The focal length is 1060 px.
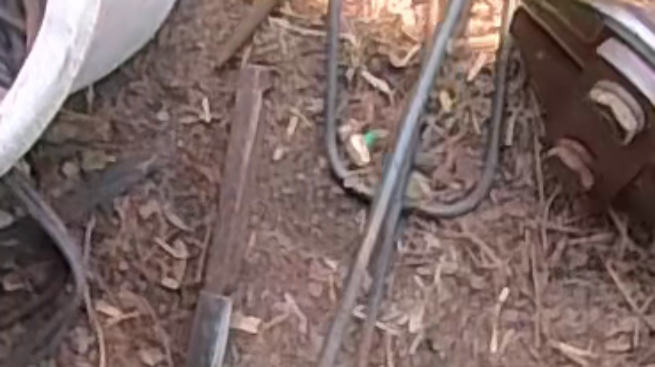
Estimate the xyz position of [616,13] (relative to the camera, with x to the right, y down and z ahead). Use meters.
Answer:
(0.116, -0.068, 0.415)

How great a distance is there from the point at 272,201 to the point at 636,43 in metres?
0.223

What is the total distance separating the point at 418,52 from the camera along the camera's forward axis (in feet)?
1.727

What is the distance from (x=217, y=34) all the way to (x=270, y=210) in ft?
0.311

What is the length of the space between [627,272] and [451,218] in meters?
0.092

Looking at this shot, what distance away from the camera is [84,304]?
58.6cm

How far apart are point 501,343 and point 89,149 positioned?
240mm

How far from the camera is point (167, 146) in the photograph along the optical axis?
0.567 m

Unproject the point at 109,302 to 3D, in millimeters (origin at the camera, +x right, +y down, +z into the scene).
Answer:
(-118, 65, 587)

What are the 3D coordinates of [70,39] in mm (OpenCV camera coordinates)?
(-86, -48, 364)

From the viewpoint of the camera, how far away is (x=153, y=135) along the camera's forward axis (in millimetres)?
567

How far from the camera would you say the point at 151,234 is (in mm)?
575

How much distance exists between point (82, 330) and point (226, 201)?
0.384ft

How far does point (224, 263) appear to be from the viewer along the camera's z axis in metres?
0.551

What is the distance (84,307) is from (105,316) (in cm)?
1.2

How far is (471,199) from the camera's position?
532 mm

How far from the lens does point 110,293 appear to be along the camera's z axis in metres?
0.586

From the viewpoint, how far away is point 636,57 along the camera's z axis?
407 millimetres
